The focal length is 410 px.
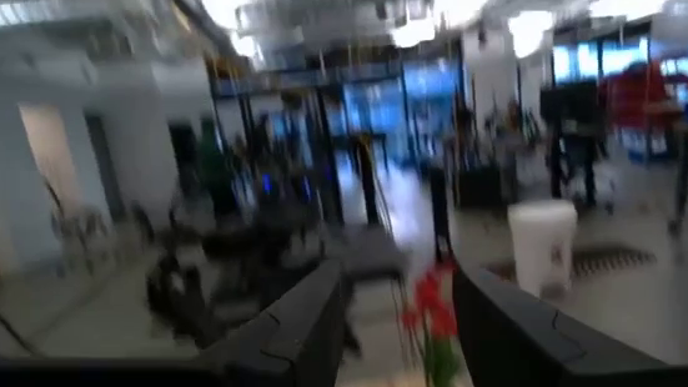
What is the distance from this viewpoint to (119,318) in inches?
134.09

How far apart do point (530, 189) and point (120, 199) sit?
516.7cm

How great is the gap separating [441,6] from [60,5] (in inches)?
156.97

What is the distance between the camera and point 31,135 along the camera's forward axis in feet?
15.78

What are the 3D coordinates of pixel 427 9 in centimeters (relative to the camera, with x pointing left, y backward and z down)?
(-99.3, -483.1, -217.2)

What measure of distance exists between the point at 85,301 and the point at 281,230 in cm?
417.4

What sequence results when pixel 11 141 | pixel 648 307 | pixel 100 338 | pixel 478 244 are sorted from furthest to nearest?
pixel 11 141
pixel 478 244
pixel 100 338
pixel 648 307

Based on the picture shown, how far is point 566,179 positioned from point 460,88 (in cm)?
165.8

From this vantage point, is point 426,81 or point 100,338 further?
point 426,81

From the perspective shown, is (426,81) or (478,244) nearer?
(478,244)

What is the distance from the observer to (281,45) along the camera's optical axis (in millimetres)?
4991

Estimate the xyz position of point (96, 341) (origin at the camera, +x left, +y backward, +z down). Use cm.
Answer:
(183.5, -306.0, 110.2)

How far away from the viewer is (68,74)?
4.99m

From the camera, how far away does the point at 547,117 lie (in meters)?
4.51

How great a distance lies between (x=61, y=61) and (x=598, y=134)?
6146 millimetres

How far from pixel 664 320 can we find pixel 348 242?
221.7 centimetres

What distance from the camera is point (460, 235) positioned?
4.35 meters

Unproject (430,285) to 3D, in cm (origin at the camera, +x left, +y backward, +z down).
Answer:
(-12.4, -57.5, 13.2)

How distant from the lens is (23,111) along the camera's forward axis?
4753mm

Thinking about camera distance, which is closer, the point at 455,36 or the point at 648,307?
the point at 648,307

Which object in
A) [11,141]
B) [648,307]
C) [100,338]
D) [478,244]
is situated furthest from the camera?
[11,141]

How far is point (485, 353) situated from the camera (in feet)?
0.26

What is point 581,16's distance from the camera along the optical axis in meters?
4.49
